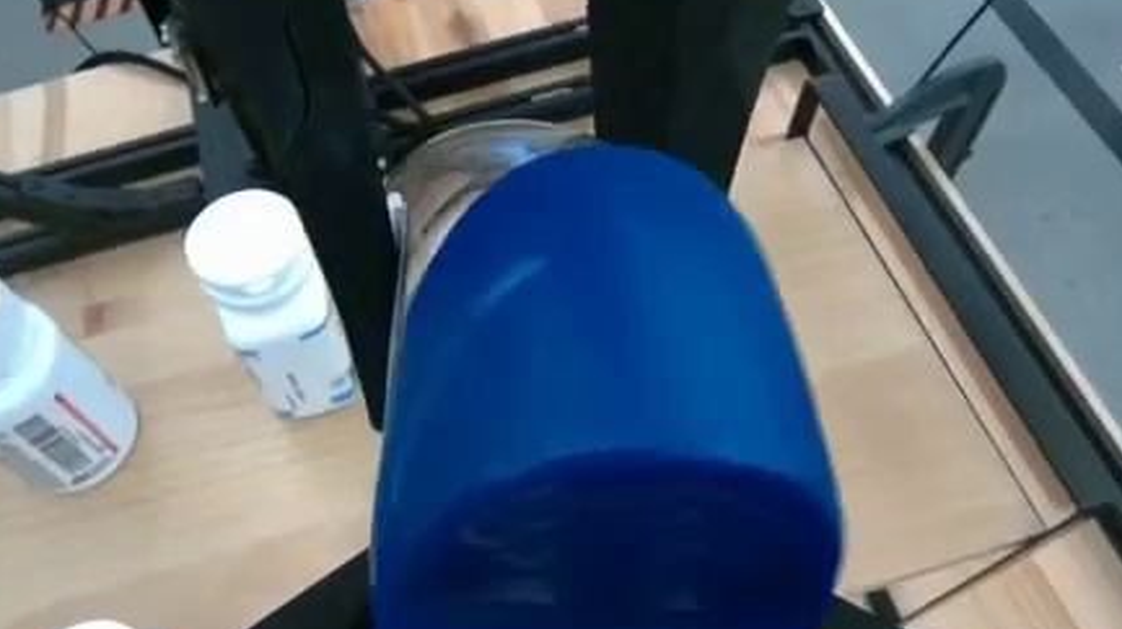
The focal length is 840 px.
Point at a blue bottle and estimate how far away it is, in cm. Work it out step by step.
Pixel: (607, 508)
Opposite edges: (377, 495), (835, 495)
Size in the image = 835 - 377 = 458 px
True size: about 3.9 cm
Depth = focal length * true size / size in the image = 840 * 3.9 / 458 = 7.2 cm
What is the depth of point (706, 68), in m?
0.099
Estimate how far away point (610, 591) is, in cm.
7.1
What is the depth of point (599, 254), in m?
0.075
